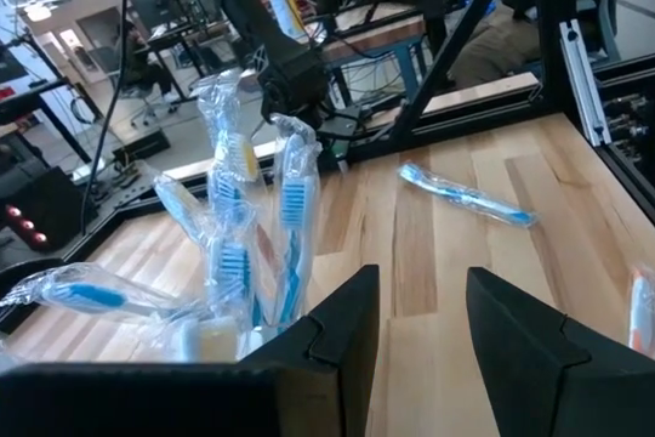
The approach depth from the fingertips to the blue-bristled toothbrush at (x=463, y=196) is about 0.329 m.
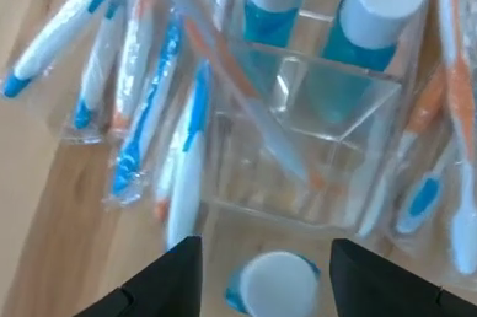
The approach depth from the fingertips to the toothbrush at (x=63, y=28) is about 0.128 m.
